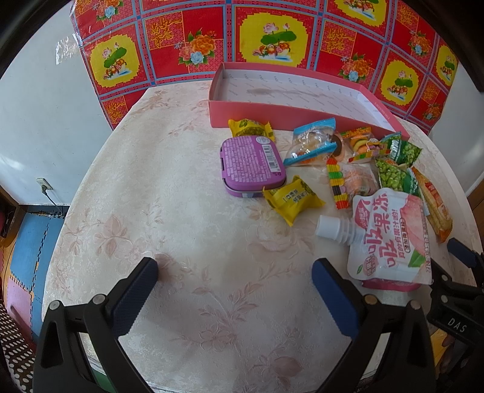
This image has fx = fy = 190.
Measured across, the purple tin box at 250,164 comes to 47 millimeters.
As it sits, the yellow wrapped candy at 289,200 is 16 millimeters tall.
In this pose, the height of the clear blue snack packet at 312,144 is 31 millimeters.
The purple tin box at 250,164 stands 16 millimeters high.
